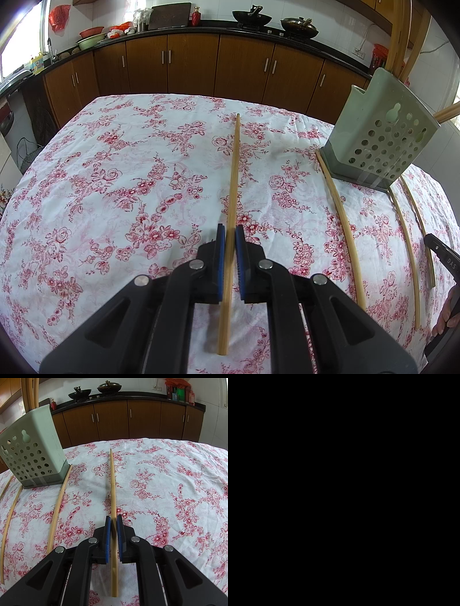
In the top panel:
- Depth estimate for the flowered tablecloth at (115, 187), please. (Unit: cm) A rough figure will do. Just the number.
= 14
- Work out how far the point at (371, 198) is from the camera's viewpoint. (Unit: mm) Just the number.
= 174
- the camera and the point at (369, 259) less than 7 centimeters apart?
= no
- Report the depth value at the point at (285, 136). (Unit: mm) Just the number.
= 223
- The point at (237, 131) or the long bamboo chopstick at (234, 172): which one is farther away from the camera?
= point at (237, 131)
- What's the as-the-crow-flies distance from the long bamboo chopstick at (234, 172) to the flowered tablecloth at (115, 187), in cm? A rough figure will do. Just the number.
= 11
